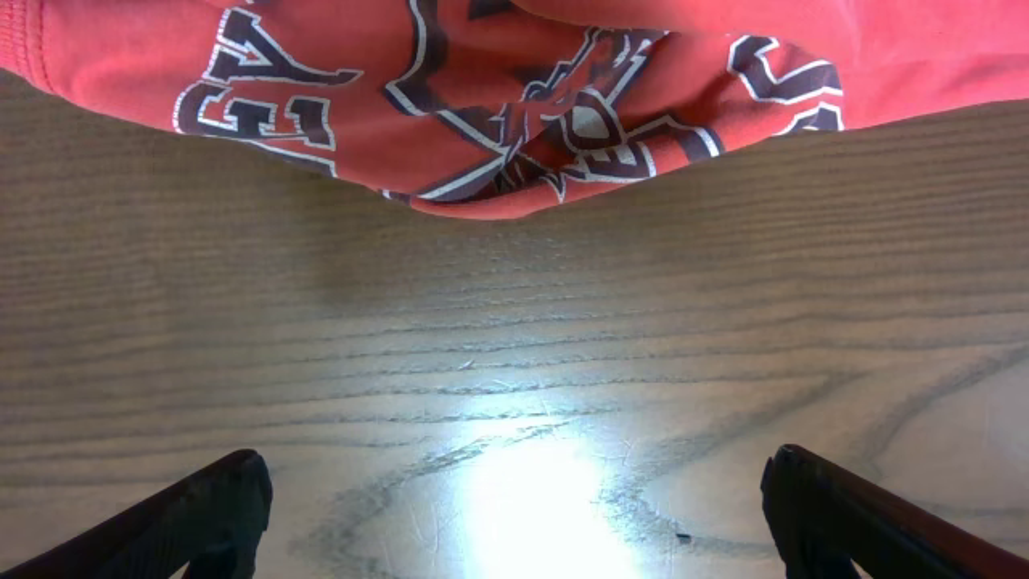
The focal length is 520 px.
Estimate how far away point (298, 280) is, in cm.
17.6
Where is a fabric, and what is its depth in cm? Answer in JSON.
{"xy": [491, 106], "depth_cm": 16.1}
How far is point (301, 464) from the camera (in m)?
0.185
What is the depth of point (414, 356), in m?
0.183
